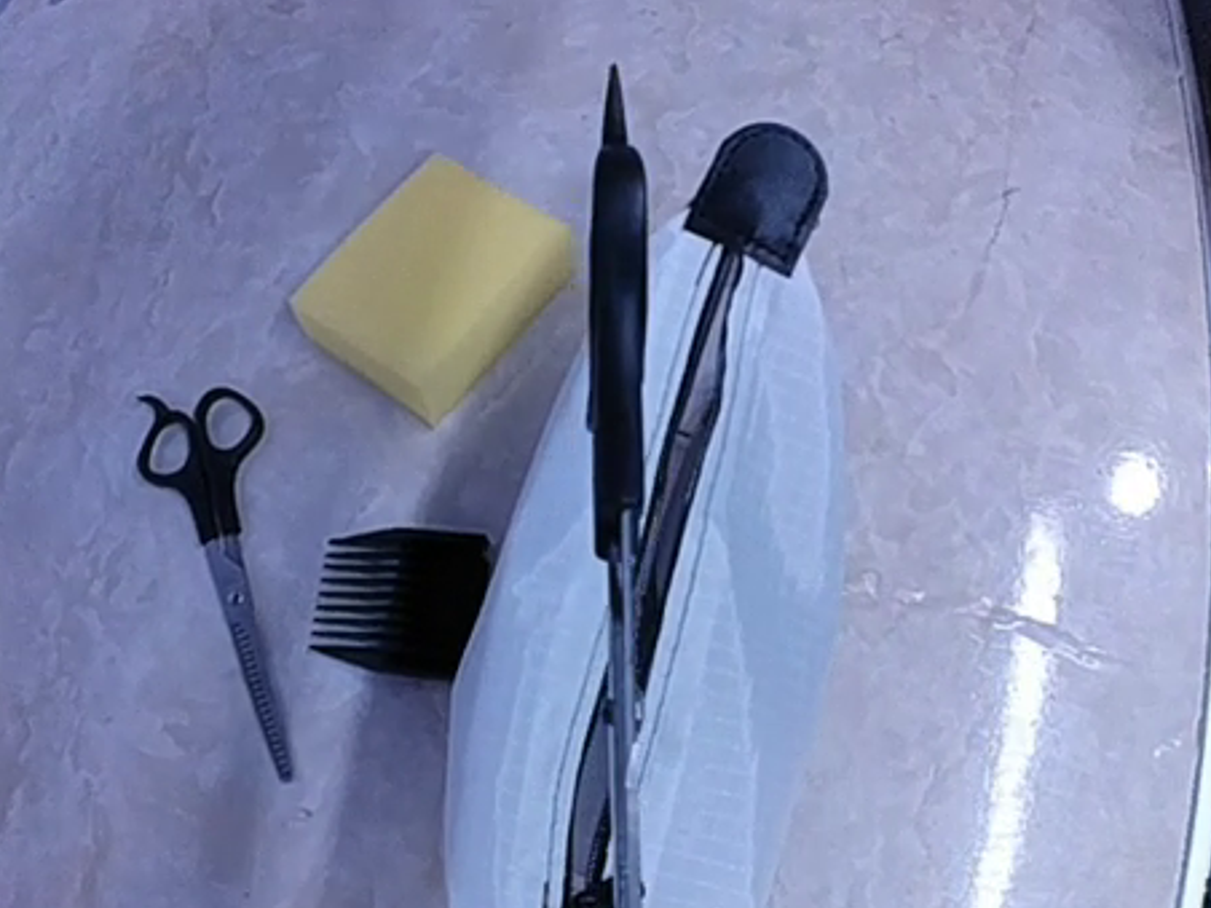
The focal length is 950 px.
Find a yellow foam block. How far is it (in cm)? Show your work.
Location: (456, 261)
Opposite edges: (358, 368), (513, 197)
Size in the image = √((513 - 358)² + (368 - 197)²) = 231 px
Actual size ≈ 8.5 cm
Distance from the camera = focal length · actual size / size in the image = 950 · 8.5 / 231 = 35.0 cm
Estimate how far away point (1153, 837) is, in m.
0.280
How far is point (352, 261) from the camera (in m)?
0.331
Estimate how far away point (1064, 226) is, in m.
0.357
